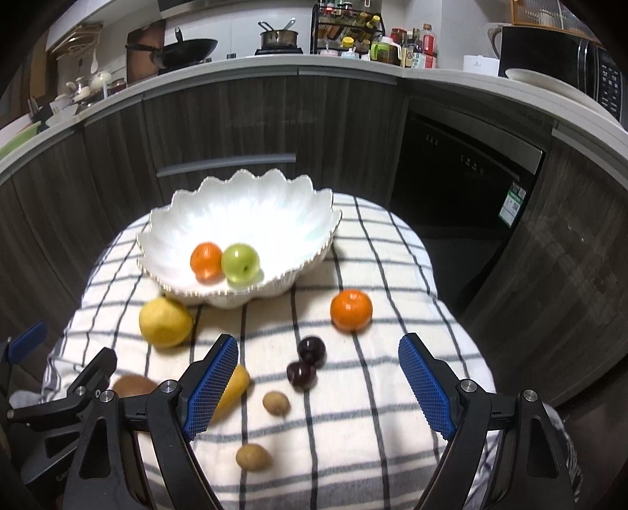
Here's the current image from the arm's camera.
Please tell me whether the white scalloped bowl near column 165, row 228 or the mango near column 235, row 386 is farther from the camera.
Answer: The white scalloped bowl, by depth.
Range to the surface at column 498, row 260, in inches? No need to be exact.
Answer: That's 16 in.
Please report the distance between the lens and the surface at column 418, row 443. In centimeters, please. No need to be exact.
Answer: It's about 17 cm away.
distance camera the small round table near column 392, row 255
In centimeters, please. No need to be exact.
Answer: Close to 36 cm.
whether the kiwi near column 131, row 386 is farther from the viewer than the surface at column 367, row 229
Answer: no
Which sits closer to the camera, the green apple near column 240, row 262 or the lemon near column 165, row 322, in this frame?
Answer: the lemon
